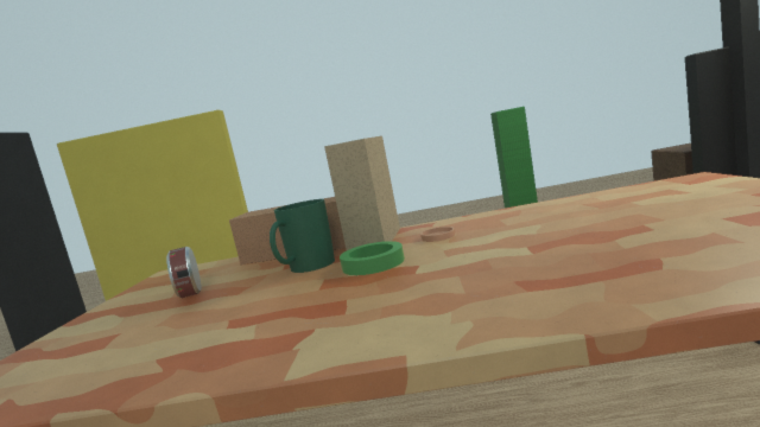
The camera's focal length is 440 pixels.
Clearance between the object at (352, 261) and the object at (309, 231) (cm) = 3.9 centimeters
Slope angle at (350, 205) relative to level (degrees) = 90 degrees
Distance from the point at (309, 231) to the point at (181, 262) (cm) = 21.5 centimeters
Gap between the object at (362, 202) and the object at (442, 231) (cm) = 6.2 centimeters
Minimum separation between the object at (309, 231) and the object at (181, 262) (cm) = 13.5 centimeters
